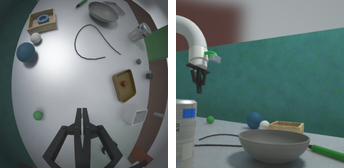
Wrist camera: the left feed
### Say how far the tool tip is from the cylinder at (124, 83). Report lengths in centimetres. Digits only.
21.6

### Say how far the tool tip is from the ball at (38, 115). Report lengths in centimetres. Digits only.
16.8

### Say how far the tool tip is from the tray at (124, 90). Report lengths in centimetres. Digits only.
24.6

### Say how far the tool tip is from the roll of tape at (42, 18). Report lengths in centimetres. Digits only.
37.6

